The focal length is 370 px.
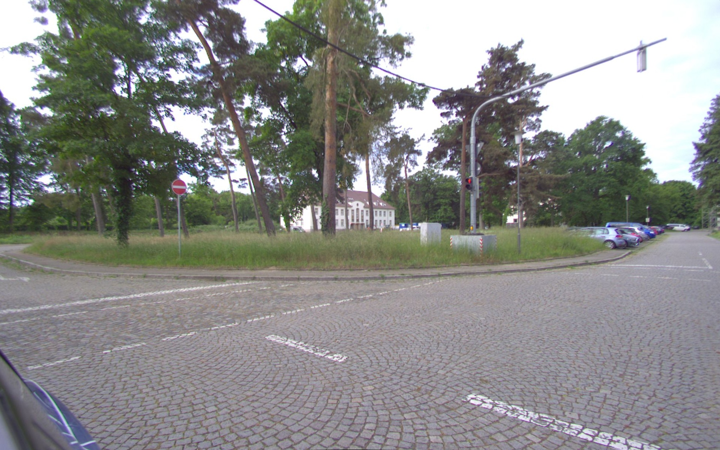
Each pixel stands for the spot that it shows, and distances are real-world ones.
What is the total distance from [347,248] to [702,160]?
86.6m

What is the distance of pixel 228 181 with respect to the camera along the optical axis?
184ft

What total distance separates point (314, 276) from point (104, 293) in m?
5.58

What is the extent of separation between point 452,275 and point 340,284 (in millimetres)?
3905

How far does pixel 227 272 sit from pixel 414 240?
835cm

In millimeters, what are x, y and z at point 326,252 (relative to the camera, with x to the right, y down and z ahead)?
(-1031, 1033, 13922)

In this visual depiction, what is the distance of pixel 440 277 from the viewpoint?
1223 centimetres

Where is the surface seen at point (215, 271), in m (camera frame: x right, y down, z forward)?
(-4.96, 1.67, 13.40)

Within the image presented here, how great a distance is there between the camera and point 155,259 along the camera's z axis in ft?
48.4

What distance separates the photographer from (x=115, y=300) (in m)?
8.40

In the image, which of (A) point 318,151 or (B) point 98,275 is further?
(A) point 318,151

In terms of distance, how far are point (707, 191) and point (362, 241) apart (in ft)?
292

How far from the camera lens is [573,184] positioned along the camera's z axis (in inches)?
3086

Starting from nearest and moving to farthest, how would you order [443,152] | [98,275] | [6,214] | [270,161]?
[98,275], [270,161], [443,152], [6,214]

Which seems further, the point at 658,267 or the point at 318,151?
the point at 318,151

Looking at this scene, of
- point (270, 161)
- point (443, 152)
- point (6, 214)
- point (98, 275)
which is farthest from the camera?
point (6, 214)

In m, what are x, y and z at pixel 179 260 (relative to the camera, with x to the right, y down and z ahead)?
(-6.73, 1.38, 14.38)

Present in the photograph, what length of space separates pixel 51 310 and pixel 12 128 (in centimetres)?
8569

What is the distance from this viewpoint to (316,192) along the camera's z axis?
2450cm

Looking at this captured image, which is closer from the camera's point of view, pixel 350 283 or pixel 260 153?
pixel 350 283

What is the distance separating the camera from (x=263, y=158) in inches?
1014

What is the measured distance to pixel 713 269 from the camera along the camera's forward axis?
1278 cm

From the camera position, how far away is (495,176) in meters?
29.0
